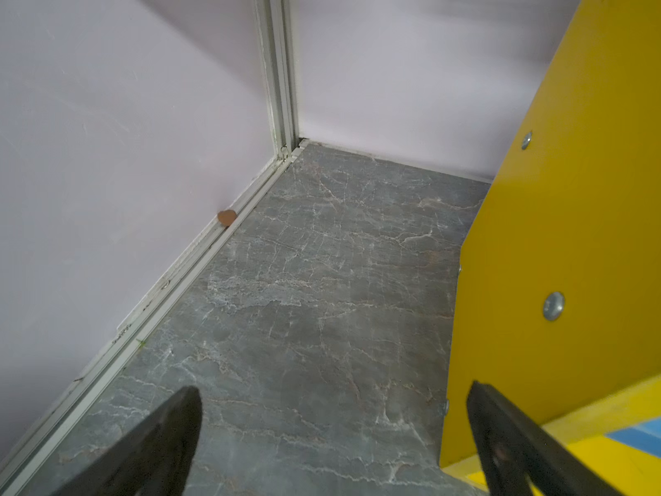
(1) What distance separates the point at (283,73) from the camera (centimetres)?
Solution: around 40.6 centimetres
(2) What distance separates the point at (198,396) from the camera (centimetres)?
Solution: around 9.3 centimetres
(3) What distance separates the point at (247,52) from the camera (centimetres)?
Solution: around 35.8 centimetres
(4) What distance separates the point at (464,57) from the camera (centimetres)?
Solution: around 33.9 centimetres
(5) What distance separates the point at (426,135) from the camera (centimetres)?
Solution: around 41.8 centimetres
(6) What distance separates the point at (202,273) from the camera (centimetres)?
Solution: around 29.6 centimetres
